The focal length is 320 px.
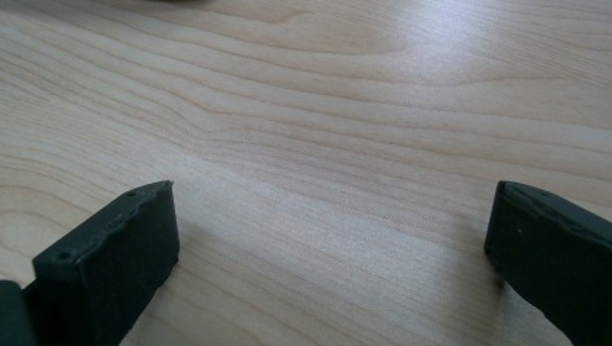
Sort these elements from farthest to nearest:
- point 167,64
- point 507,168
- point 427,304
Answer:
point 167,64
point 507,168
point 427,304

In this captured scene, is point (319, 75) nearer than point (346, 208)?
No

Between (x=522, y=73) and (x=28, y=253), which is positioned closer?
(x=28, y=253)

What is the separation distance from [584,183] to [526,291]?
60 mm

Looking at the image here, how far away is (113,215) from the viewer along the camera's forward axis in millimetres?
64

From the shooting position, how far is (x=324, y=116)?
0.389 ft

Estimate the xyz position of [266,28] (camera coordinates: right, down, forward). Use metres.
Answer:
(-0.018, -0.064, 0.140)

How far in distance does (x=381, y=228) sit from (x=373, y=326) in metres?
0.028

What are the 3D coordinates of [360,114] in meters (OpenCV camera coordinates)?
(0.020, -0.022, 0.119)

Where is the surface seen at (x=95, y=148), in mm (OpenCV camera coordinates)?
(-75, -9, 112)

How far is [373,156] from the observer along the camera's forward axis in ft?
0.364

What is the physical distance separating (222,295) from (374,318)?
43 mm

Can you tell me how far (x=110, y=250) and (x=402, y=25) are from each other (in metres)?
0.140

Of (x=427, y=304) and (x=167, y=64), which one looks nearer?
(x=427, y=304)

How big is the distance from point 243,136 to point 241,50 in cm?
4.4

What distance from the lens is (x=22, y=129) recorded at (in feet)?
0.377

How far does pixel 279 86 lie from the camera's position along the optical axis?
0.125 meters

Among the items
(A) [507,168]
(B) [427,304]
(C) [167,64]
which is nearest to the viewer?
(B) [427,304]

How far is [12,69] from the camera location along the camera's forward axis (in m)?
0.129

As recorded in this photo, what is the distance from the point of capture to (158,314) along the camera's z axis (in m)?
0.087

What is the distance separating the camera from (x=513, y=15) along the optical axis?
14.5 cm

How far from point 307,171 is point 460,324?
6.3 centimetres

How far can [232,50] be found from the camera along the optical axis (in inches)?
5.28
